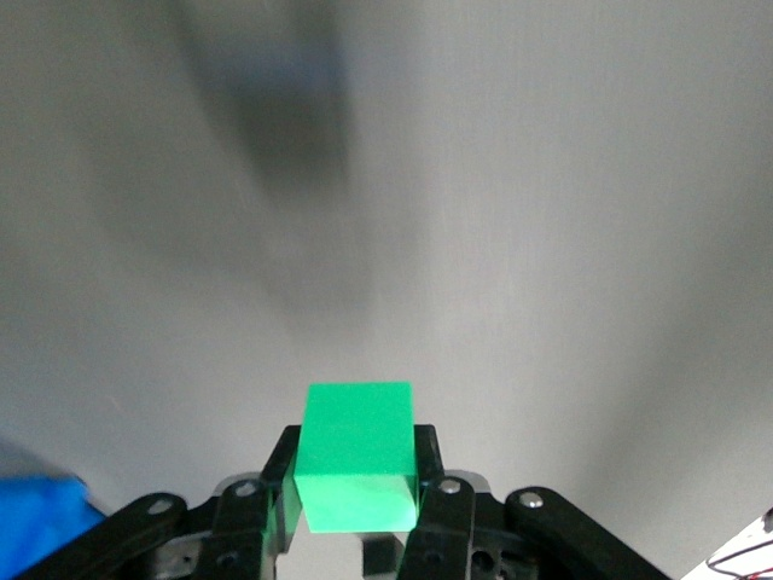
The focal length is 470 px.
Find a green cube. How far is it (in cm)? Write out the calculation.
Position in the image: (358, 457)
Edge pixels: (353, 382), (357, 532)
Size in the image = √((357 − 353)² + (532 − 382)²) = 150 px
Real size ≈ 4.6 cm
Distance = focal length × real size / size in the image = 470 × 4.6 / 150 = 14.4 cm
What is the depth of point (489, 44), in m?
0.161
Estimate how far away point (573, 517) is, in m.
0.104
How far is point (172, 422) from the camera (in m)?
0.314
